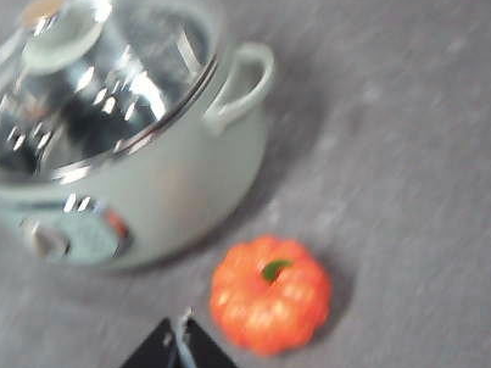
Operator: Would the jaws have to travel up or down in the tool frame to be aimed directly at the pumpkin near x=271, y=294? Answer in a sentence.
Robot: The gripper should go down.
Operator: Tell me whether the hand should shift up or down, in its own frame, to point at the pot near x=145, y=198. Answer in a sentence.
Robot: It's down.
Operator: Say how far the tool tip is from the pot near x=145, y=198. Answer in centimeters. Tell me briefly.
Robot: About 26.0 cm from the pot near x=145, y=198.
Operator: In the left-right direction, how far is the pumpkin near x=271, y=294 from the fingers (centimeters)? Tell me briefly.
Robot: About 6.1 cm to the right.
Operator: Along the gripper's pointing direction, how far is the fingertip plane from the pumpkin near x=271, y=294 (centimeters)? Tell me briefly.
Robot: Something like 20.1 cm.
